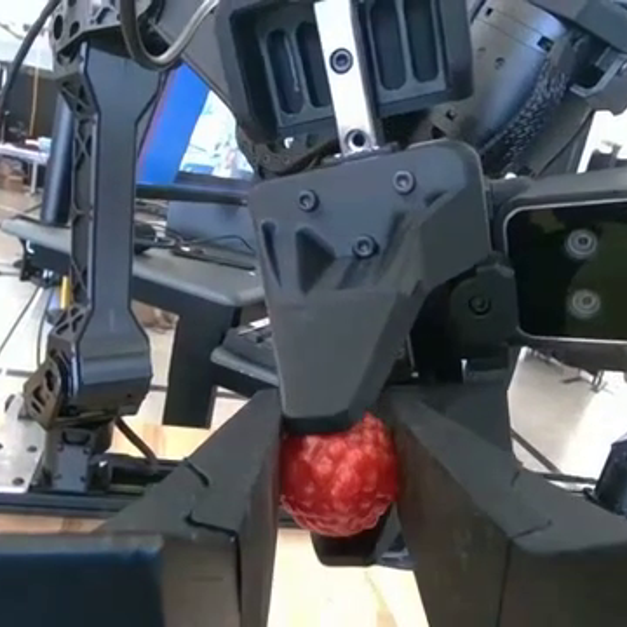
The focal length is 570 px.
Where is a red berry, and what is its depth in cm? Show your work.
Position in the image: (337, 474)
Opposite edges: (326, 433), (356, 533)
Apparent size = sqrt((356 - 326)**2 + (533 - 433)**2) = 104 px
Real size ~ 1.8 cm
Distance from the camera = focal length * real size / apparent size = 570 * 1.8 / 104 = 9.9 cm
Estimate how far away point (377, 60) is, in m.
0.145
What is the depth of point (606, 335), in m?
0.162
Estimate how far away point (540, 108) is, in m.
0.201
